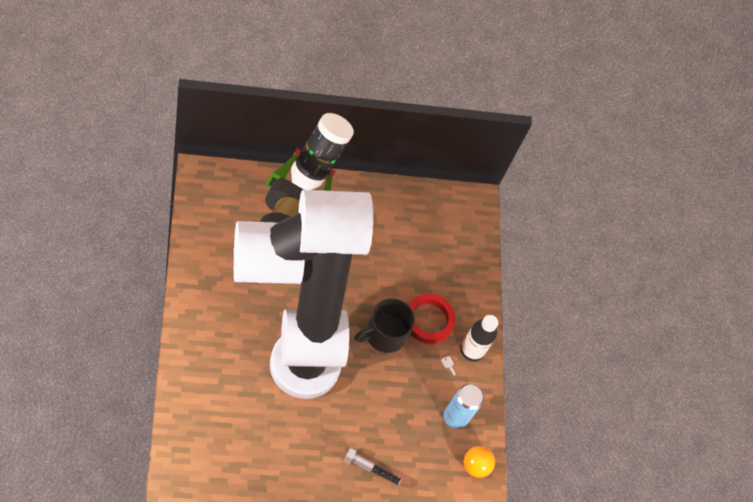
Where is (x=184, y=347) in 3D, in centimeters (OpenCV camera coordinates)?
(-38.3, 19.2, 262.6)

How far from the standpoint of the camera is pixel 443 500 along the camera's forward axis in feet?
8.475

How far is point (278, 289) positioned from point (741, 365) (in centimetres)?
168.4

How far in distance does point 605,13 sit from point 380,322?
1.945 meters

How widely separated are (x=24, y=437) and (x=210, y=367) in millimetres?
970

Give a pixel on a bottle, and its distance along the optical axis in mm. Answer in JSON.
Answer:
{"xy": [321, 151], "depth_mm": 2551}

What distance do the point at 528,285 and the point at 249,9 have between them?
1.207m

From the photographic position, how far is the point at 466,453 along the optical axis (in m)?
2.602

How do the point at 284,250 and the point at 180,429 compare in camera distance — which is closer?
the point at 284,250

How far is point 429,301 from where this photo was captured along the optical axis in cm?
274.6

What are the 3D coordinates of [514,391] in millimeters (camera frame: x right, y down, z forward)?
(384, 391, 3648)

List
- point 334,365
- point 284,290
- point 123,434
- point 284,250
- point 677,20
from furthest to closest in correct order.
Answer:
point 677,20, point 123,434, point 284,290, point 334,365, point 284,250

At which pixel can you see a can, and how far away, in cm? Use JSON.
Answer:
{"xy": [463, 405], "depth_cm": 253.3}

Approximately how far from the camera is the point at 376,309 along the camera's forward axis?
2.663 m

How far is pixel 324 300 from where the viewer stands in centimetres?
237.7

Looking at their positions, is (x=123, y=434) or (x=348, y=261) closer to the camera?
(x=348, y=261)

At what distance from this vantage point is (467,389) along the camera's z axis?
2.546 metres

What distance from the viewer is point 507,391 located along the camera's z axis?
3.644 metres

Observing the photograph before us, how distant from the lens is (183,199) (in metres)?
2.764
